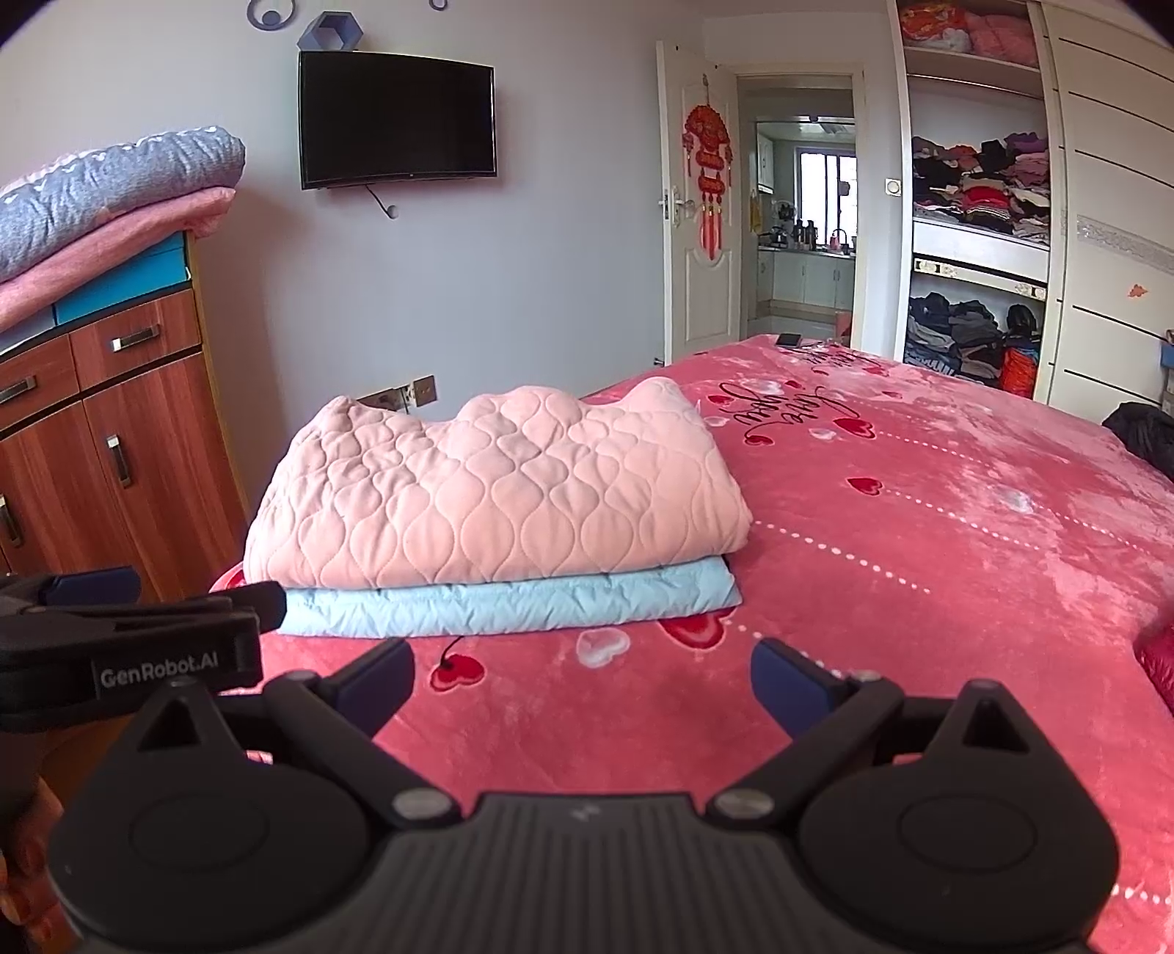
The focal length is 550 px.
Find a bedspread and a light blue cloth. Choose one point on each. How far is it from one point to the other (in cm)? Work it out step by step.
Bedspread: at (943, 531), depth: about 57.5 cm
Light blue cloth: at (703, 584), depth: about 44.9 cm
Difference in the image plane: about 34.6 cm
Depth difference = 57.5 - 44.9 = 12.6 cm
Total distance = sqrt(difference in the image plane^2 + depth difference^2) = sqrt(34.6^2 + 12.6^2) = 36.8 cm
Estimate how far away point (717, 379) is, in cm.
112.3
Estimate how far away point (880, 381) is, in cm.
118.2
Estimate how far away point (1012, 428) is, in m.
0.923
